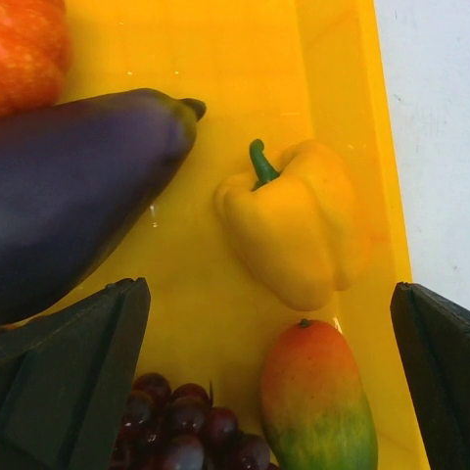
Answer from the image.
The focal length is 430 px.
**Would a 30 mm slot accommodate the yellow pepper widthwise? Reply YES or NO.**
NO.

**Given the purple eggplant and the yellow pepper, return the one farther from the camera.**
The yellow pepper.

